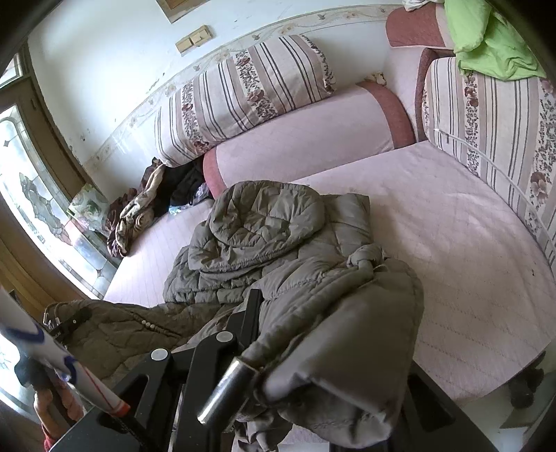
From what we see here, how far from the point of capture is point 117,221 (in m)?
0.990

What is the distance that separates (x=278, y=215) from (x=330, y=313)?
14.55 inches

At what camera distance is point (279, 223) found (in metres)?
0.413

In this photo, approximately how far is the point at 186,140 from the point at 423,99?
907 mm

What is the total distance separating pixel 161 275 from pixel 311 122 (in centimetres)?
72.6

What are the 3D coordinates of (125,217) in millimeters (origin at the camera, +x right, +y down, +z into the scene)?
(-766, -117, 907)

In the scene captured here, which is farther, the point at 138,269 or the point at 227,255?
the point at 138,269

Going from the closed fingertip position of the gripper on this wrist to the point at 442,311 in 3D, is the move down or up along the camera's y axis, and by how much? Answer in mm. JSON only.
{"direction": "down", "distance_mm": 73}

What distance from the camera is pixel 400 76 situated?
523 millimetres

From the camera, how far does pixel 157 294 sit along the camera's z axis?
0.572 metres

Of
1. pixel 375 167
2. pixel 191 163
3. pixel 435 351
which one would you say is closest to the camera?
pixel 435 351

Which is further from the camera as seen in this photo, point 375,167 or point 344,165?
point 344,165

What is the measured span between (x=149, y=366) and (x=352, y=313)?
7.5cm

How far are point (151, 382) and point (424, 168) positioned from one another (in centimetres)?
68.7

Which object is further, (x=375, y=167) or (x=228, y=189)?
(x=375, y=167)

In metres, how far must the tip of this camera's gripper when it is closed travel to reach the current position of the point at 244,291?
0.277

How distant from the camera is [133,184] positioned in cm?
113.3

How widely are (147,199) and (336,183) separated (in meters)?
0.852

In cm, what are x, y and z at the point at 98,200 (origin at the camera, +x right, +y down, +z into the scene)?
(-114.3, -26.2, 101.9)

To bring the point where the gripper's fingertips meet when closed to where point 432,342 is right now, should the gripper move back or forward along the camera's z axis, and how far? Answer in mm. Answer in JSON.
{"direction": "forward", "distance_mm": 90}

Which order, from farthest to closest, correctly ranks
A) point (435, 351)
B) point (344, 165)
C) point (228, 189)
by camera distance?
point (344, 165) > point (228, 189) > point (435, 351)

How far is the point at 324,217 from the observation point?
39.2 centimetres

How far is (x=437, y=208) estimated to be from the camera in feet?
1.231

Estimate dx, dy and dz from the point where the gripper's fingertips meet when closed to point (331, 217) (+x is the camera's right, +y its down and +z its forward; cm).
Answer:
(11.1, -8.1, 27.9)

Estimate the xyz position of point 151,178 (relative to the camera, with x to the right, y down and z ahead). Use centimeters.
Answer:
(-60.9, -30.6, 90.5)

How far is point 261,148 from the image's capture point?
71.4cm

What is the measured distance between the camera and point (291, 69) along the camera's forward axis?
21.75 inches
